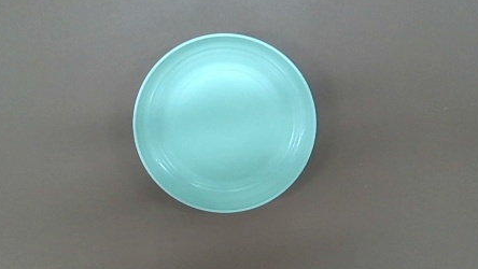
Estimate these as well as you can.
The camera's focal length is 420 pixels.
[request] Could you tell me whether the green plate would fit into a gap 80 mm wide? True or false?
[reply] False
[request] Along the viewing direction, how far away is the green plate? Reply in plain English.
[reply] The depth is 469 mm.
